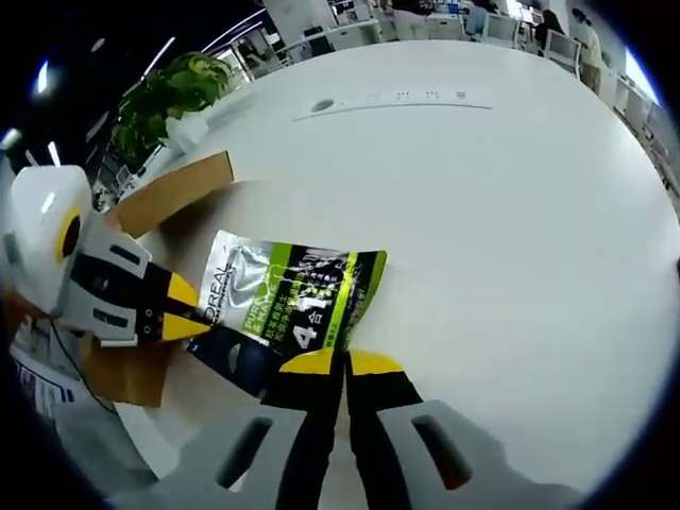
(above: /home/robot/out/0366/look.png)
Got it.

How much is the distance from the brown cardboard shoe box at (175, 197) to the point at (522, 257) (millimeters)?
289 millimeters.
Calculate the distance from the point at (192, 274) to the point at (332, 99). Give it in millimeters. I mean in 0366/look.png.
331 millimeters.
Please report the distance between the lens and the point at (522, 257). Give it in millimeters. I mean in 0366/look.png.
114 millimeters.
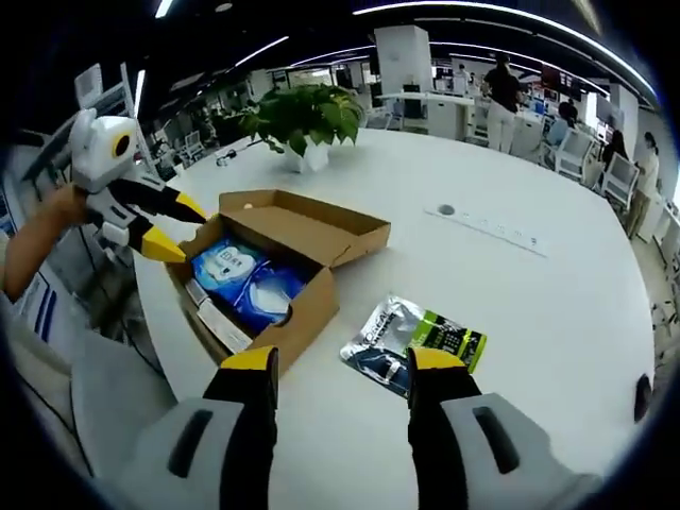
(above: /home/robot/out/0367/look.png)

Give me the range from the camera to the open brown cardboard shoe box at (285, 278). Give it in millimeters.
293 millimeters.
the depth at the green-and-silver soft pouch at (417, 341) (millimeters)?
254 millimeters.
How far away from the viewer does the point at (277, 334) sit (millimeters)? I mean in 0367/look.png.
215 millimeters.
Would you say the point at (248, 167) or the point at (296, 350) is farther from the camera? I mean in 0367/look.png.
The point at (248, 167).
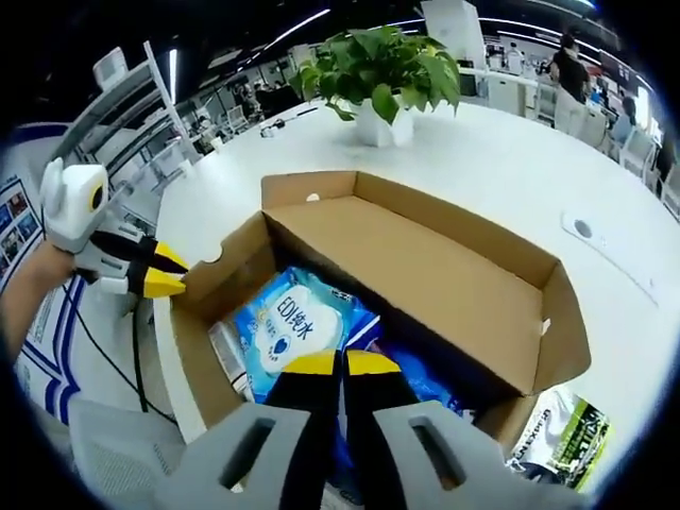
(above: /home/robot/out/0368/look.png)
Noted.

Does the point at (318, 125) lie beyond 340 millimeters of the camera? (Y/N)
Y.
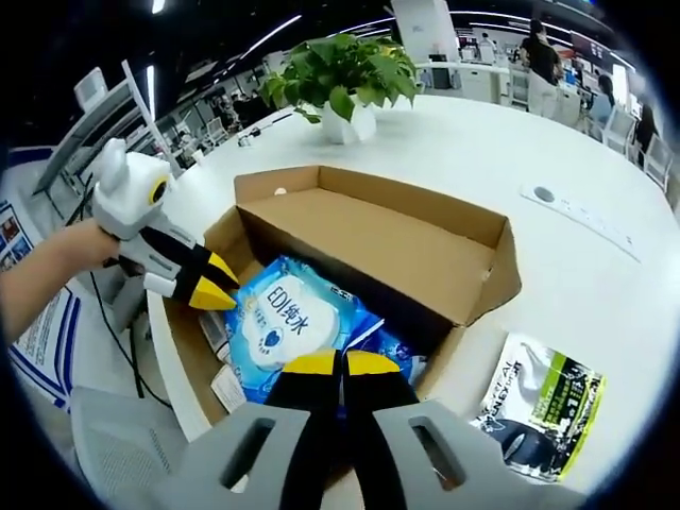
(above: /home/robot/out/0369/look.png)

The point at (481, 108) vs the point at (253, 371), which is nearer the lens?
The point at (253, 371).
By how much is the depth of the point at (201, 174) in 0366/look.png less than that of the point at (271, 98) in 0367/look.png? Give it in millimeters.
301 millimeters.
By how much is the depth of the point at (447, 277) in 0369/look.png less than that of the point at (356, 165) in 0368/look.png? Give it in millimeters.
299 millimeters.
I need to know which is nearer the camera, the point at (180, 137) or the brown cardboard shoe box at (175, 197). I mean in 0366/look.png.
The brown cardboard shoe box at (175, 197).
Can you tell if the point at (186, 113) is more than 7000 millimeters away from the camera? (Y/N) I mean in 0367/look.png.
N.
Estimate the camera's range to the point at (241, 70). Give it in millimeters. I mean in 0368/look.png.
4109 millimeters.
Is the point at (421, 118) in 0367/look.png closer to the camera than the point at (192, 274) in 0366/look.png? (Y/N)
N.
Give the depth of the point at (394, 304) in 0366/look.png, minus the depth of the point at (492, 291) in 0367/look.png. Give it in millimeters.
-152 millimeters.
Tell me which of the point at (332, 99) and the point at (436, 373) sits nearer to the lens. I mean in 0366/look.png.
The point at (436, 373).
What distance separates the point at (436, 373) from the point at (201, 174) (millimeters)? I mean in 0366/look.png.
263 millimeters.
